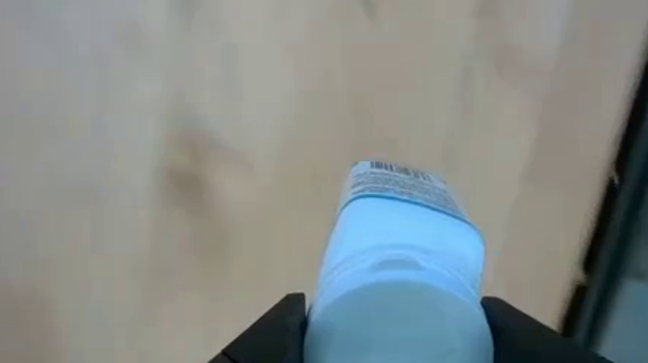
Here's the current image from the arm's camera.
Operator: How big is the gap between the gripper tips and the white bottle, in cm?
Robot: 2.3
